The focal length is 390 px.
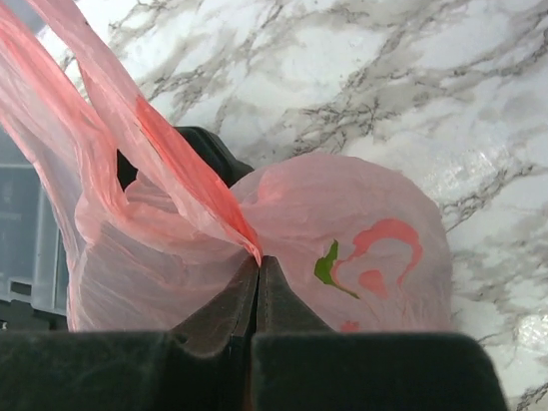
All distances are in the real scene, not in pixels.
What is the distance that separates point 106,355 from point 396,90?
1.229 feet

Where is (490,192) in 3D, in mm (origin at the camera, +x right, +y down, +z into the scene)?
(183, -11, 326)

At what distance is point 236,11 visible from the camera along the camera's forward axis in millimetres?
443

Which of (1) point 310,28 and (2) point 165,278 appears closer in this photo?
(2) point 165,278

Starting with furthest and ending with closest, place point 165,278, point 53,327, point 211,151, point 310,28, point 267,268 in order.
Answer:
point 310,28, point 211,151, point 53,327, point 165,278, point 267,268

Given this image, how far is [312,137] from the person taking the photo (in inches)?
15.57

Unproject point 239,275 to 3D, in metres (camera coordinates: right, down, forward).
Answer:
(-0.011, 0.022, 0.120)

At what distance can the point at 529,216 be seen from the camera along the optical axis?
313 millimetres

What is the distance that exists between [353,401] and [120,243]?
149 mm

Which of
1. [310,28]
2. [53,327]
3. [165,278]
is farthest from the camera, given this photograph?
[310,28]

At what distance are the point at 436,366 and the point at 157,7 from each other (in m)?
0.552

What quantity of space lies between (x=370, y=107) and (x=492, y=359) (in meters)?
0.245

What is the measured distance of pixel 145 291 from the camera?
0.522ft

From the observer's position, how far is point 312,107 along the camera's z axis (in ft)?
1.305

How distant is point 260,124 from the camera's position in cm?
42.1

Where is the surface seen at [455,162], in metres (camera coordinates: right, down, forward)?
(0.158, -0.038, 0.339)

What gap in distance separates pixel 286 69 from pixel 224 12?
0.111m

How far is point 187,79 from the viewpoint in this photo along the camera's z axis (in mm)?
466

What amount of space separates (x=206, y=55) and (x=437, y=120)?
268 millimetres

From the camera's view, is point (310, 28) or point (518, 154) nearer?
point (518, 154)

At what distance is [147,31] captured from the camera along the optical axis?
0.496 meters

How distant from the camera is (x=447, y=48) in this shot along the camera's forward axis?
0.348 meters
